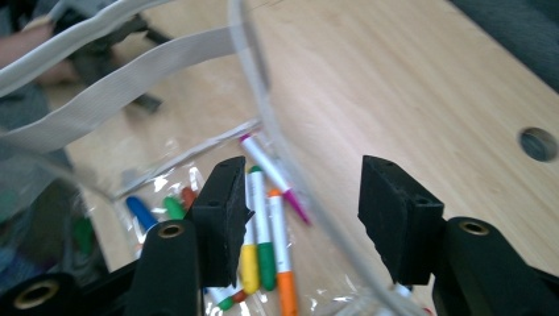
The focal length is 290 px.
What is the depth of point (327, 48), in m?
0.42
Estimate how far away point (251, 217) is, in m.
0.31
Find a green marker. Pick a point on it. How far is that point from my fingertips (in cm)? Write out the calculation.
Where the fingertips would meet: at (301, 174), depth ~ 11.2 cm
Green marker: at (264, 246), depth ~ 29.7 cm
Forward = object depth - fingertip depth = 29.7 - 11.2 = 18.5 cm
Right of the fingertips ~ -2.4 cm
Down from the fingertips ~ 8.6 cm
Distance = sqrt(forward**2 + right**2 + down**2) = sqrt(18.5**2 + (-2.4)**2 + 8.6**2) = 20.5 cm
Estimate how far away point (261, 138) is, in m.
0.36
